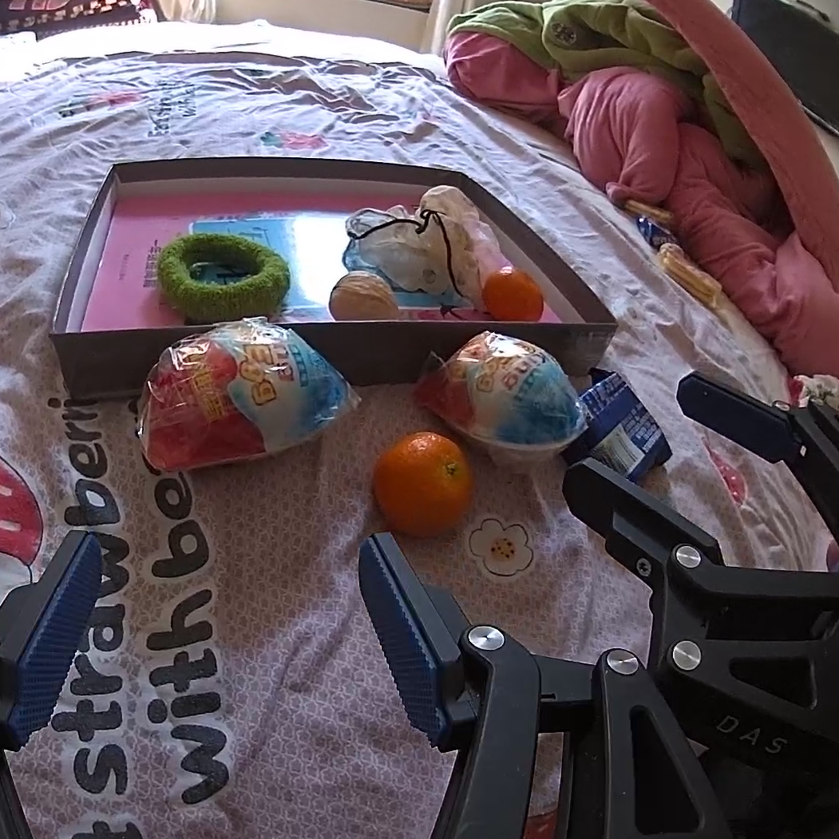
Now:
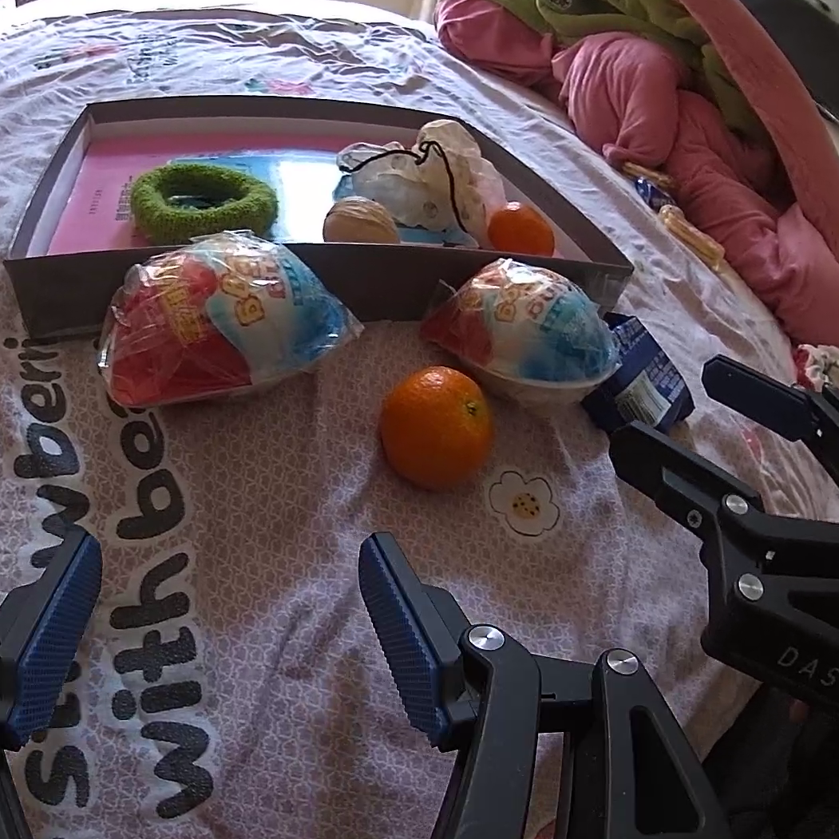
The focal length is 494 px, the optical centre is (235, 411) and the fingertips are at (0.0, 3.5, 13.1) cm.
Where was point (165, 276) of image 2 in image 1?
[193, 362]
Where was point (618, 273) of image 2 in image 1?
[602, 330]
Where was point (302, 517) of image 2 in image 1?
[305, 560]
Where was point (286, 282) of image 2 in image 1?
[294, 367]
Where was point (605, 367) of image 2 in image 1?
[572, 430]
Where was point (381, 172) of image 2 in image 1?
[385, 240]
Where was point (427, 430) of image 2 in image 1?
[412, 488]
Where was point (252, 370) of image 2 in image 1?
[266, 440]
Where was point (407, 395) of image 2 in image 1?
[395, 459]
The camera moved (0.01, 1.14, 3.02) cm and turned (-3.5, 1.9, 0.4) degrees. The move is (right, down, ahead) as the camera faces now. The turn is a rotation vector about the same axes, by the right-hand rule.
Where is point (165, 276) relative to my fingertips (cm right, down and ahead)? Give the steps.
In image 1: (193, 362)
Lens distortion: too large to triangulate
Depth by eye ≈ 13.5 cm
Right of the camera = (x - centre x) × depth / focal length = (165 - 235) × 13.5 / 494 = -1.9 cm
Down from the camera = (y - centre y) × depth / focal length = (276 - 411) × 13.5 / 494 = -3.7 cm
Offset = (right, down, depth) - fingertips = (-1.9, -3.7, 13.5) - (0.0, 3.5, 13.1) = (-1.9, -7.2, 0.4) cm
If I closed now, would that point be between the fingertips? no
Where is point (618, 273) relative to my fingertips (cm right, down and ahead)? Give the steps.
In image 1: (602, 330)
Lens distortion: too large to triangulate
Depth by eye ≈ 18.9 cm
Right of the camera ≈ 19.6 cm
Down from the camera ≈ -7.1 cm
Offset = (right, down, depth) - fingertips = (19.6, -7.1, 18.9) - (0.0, 3.5, 13.1) = (19.6, -10.6, 5.8) cm
If I closed now, would that point be between the fingertips? no
